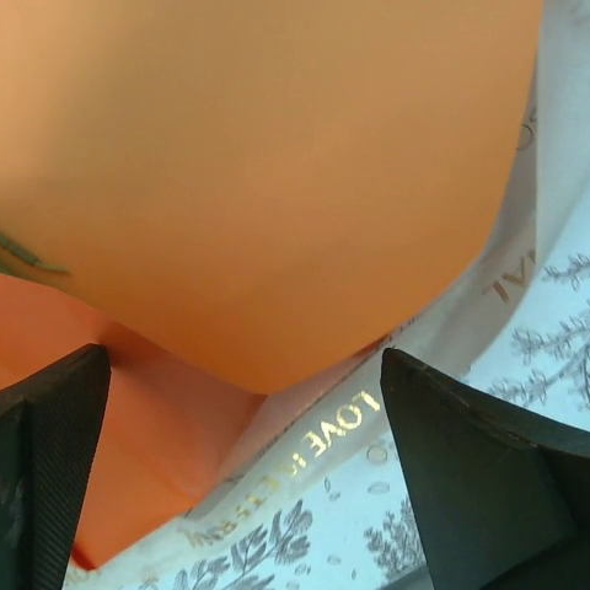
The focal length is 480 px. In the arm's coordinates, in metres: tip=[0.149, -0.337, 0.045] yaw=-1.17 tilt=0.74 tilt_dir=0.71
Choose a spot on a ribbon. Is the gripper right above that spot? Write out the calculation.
Ribbon: at (342, 424)
Where the gripper would land: (269, 329)
Offset right in the picture ≈ 0.028 m
Offset up in the picture ≈ -0.037 m
Picture right, in the arm's axes = (cos(yaw), sin(yaw)) = (cos(-1.17), sin(-1.17)) = (0.390, -0.921)
Picture up, in the arm's axes = (-sin(yaw), cos(yaw)) = (0.921, 0.390)
Move = offset right * picture right + offset up * picture up = 0.028 * (0.390, -0.921) + (-0.037) * (0.921, 0.390) = (-0.023, -0.040) m
New position = tip + move = (0.149, -0.337) + (-0.023, -0.040) = (0.126, -0.377) m
Length of the move = sqrt((-0.023)^2 + (-0.040)^2) = 0.046 m
Lined up (within 0.02 m)? 0.046 >= 0.02, so no
